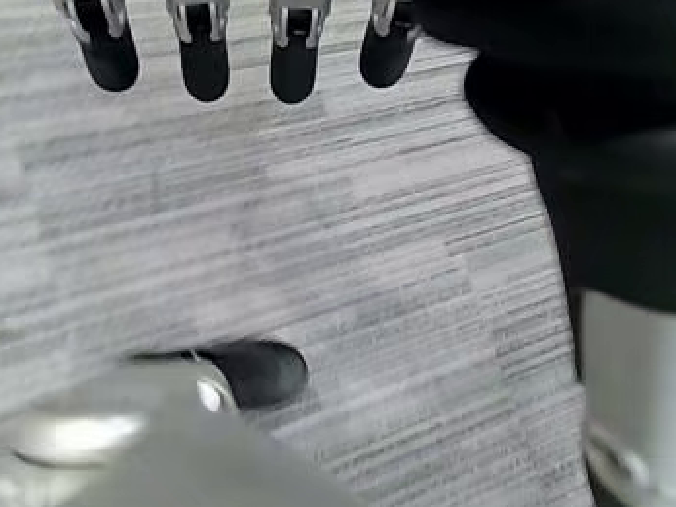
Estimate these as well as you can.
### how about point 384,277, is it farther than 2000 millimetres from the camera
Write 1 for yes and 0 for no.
0

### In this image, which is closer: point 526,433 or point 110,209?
point 110,209

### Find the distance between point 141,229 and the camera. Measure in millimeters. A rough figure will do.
598

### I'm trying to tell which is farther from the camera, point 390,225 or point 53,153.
point 390,225

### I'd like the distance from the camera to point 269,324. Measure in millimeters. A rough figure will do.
635

